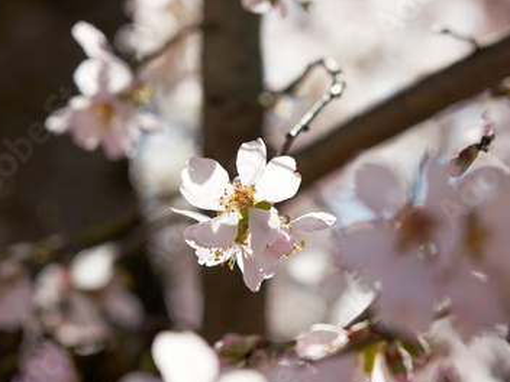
Along the viewing direction, how far away is the pink blossom at (402, 243)?
=> 20.6 cm
Along the viewing direction, how far away is the white petal at (186, 363)?
=> 22.1 cm
Along the viewing direction, how far away is the thin twig at (319, 103)?
=> 26.4 cm
Along the viewing direction, how far away is the sprig of flowers at (247, 213)?
=> 24.6 cm
